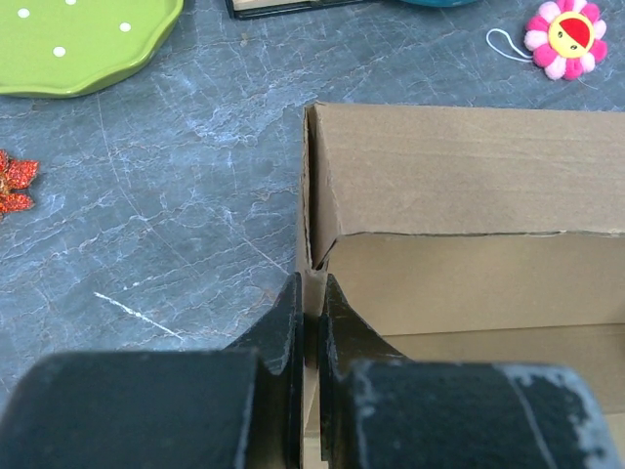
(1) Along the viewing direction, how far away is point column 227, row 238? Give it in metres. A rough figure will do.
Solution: 0.27 metres.
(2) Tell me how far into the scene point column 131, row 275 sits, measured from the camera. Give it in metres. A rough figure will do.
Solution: 0.26 metres.
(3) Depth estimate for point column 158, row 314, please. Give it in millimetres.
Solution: 252 millimetres.
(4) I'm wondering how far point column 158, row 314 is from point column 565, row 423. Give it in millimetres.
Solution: 257 millimetres.
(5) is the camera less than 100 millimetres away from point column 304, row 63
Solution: No.
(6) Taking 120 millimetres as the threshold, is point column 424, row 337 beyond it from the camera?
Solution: Yes.
